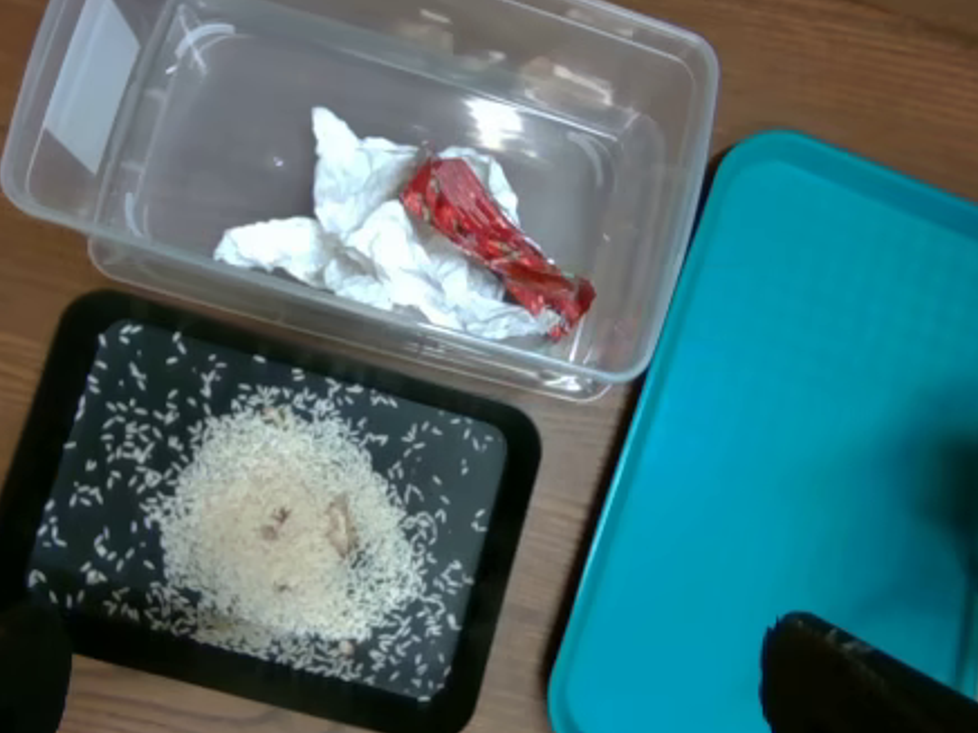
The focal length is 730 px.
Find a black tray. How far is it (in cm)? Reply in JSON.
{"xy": [380, 704], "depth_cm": 41.8}
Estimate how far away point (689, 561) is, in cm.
44.5
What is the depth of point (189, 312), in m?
0.428
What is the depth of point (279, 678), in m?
0.414
